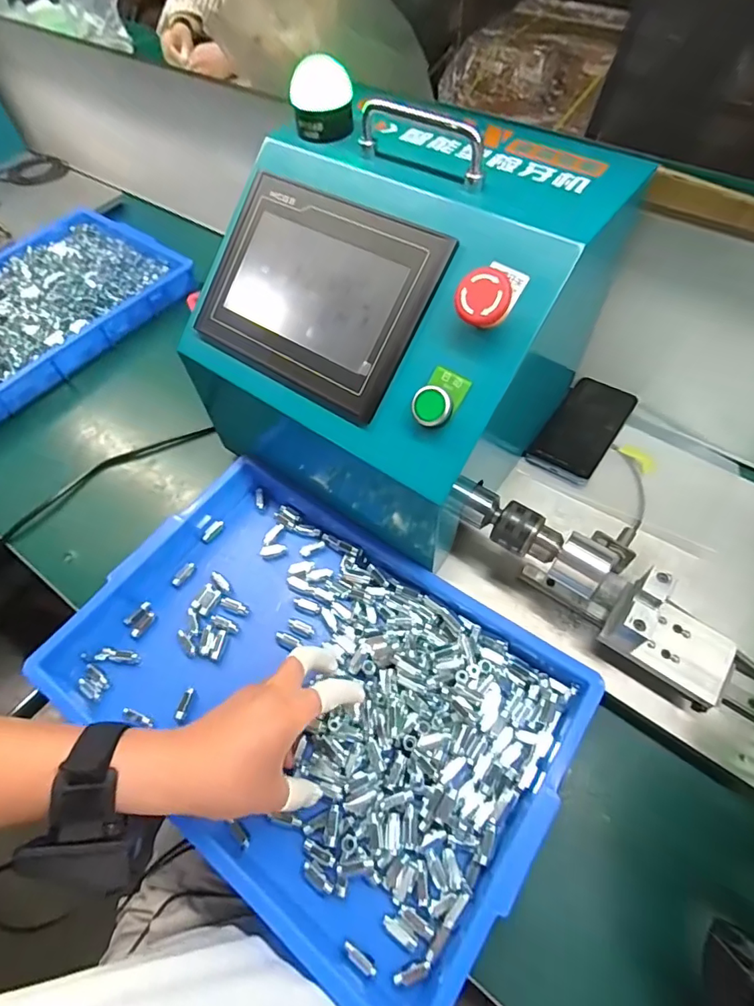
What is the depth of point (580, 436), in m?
0.564
